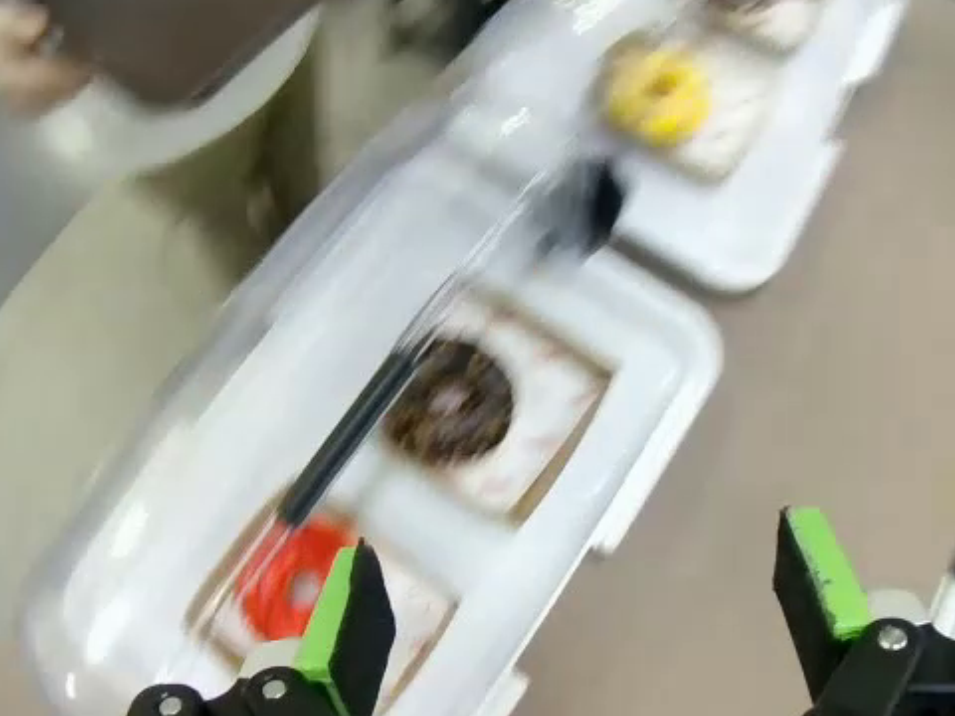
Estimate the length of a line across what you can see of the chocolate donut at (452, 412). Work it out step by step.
Real span ≈ 8.7 cm
Edges: (422, 462), (489, 356)
Span in the image = √((489 − 422)² + (462 − 356)²) = 125 px
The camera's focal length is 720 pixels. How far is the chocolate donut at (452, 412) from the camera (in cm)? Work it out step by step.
Depth = focal length × real span / span in the image = 720 × 8.7 / 125 = 50.1 cm
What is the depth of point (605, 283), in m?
0.529
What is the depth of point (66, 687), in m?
0.284
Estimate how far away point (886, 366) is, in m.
0.540
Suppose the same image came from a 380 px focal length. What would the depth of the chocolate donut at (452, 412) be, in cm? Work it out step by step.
Depth = focal length × real span / span in the image = 380 × 8.7 / 125 = 26.4 cm
